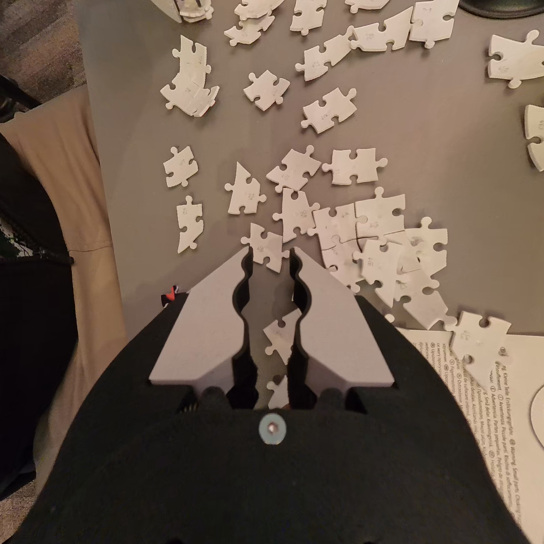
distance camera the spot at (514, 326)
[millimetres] 130 mm.
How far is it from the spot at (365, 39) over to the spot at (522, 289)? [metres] 0.194 m.
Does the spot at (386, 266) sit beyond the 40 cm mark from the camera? No.
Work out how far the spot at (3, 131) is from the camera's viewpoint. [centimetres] 27.0 cm.
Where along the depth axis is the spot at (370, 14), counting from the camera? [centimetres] 16.8 cm.
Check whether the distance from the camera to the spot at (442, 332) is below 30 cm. Yes.
